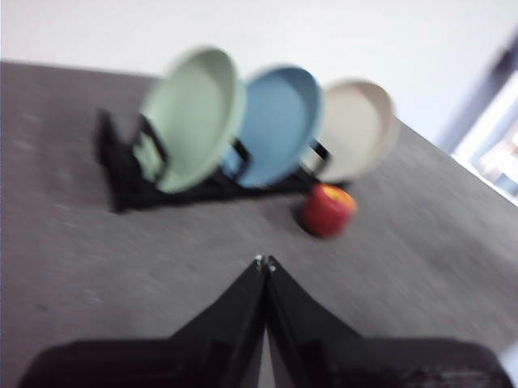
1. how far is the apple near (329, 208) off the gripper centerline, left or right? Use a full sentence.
Measured sideways from the fingers, the position of the apple near (329, 208) is 3.5 inches to the right.
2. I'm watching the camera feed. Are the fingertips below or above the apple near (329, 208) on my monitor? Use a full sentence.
The fingertips appear below the apple near (329, 208) in the 2D image.
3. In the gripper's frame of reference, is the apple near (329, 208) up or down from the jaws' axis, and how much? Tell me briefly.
You'd move 4.9 inches down.
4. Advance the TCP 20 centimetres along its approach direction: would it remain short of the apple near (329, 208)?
yes
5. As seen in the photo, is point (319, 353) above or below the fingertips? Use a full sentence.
Point (319, 353) appears below the fingertips in the photo.
